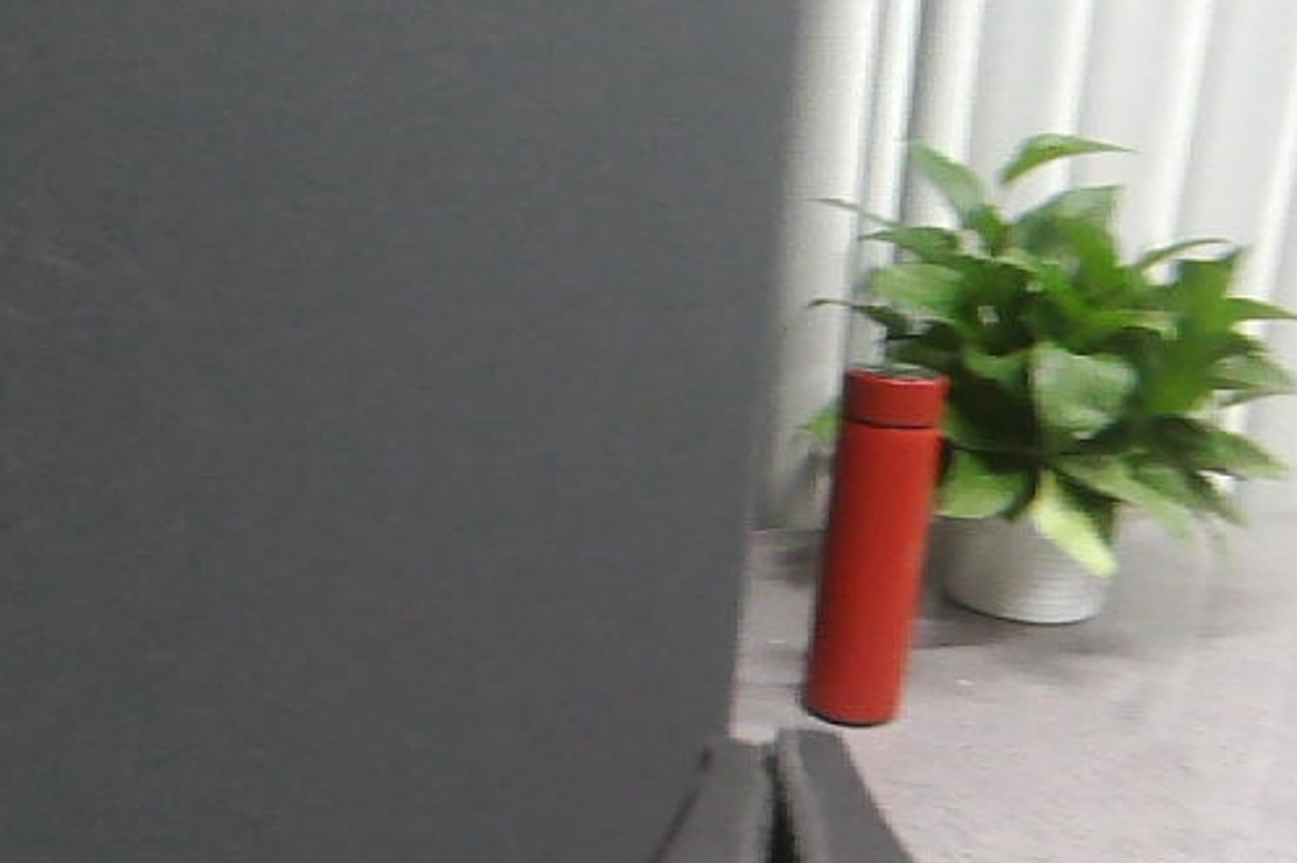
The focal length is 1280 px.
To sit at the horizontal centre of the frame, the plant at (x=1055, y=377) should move left.
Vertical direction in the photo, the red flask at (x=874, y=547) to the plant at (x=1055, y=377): up.
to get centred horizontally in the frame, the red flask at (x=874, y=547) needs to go left.
